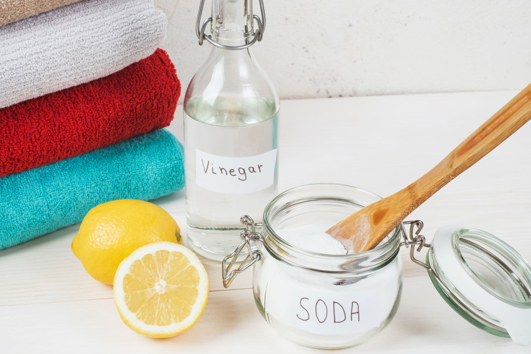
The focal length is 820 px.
If I drew a straight line from the halved lemon at (161,289) to the whole lemon at (119,234), how long would it be, in millimeters? Digits only. 57
The length of the jar rim is what, in millimeters? Digits only. 86
Can the hand, opened 100 mm, get around the halved lemon at (161,289)? Yes or no? yes
is the glass jar at (324,278) over 170 mm wide
Yes or no? no
Depth reading at the whole lemon at (119,234), in millimeters? Digits only. 569
distance the jar rim at (323,255) and the glass jar at (324,278)
(in millimeters) Digits only. 21
